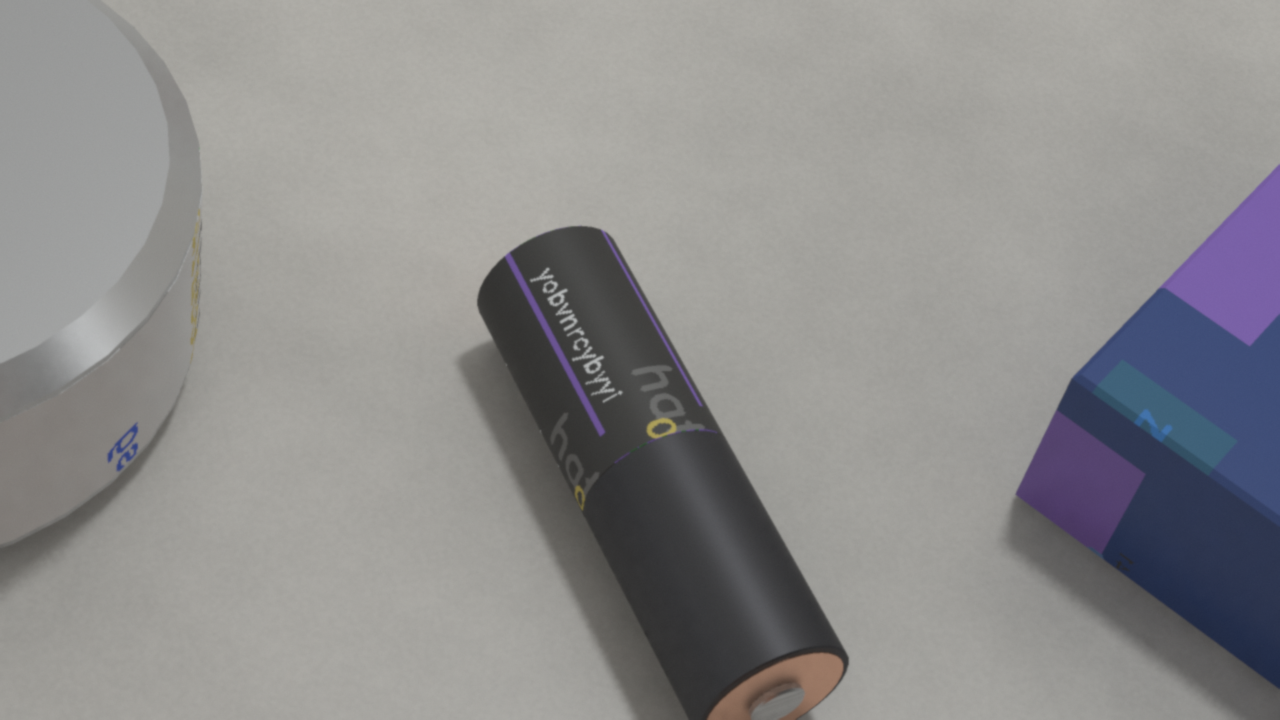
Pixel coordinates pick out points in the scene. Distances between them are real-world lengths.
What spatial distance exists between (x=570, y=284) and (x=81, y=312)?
0.215 feet

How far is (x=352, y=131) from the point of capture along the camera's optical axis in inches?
14.19

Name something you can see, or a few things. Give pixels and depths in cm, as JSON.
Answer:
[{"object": "battery", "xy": [659, 482], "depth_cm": 30.5}]

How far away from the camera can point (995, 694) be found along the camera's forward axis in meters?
0.318

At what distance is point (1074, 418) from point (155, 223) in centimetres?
12.0

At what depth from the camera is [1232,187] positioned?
1.252 feet

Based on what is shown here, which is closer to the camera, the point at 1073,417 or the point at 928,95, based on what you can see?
the point at 1073,417

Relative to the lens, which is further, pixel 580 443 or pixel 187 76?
pixel 187 76

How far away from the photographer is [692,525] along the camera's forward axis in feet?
0.990

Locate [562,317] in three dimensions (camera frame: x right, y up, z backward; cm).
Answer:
(-1.0, 0.6, -32.0)

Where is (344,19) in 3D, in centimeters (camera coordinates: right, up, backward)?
(-4.5, 5.2, -37.4)

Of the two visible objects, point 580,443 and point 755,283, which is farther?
point 755,283

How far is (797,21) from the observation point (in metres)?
0.389

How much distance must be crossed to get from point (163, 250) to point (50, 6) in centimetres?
4.2

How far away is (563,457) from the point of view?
1.038 feet

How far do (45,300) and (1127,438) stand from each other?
0.449 feet

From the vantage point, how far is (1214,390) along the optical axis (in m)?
0.318

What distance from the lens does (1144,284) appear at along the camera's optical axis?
0.366 m
